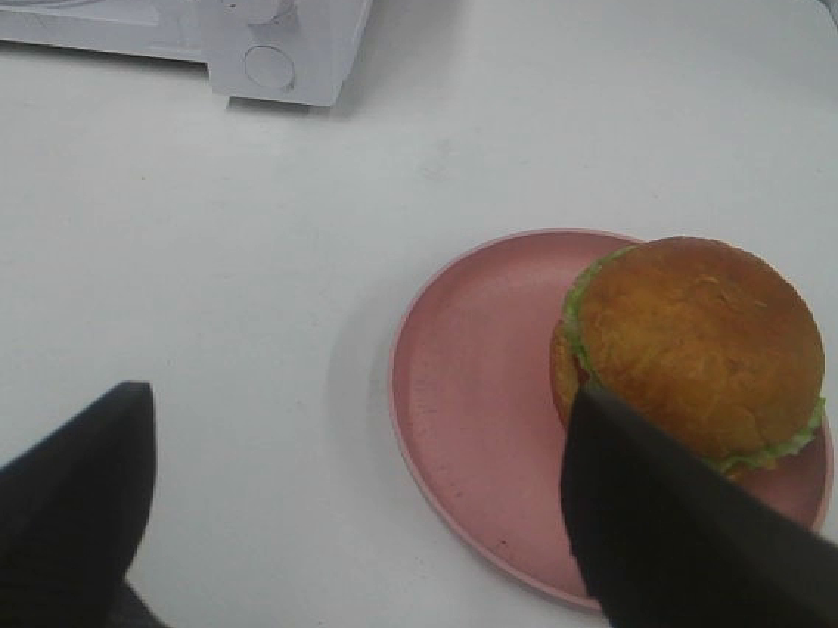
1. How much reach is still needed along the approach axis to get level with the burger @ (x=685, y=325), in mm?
151 mm in the pointing direction.
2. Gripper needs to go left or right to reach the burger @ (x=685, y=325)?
Right, that's it.
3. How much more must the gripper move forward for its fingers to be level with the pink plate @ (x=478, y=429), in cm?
Looks like 20.9 cm.
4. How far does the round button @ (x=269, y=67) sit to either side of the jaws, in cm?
Roughly 5.7 cm to the left for the round button @ (x=269, y=67).
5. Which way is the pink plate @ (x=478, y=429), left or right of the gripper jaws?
Right for the pink plate @ (x=478, y=429).
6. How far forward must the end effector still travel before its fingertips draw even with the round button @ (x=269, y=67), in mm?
Looks like 410 mm.
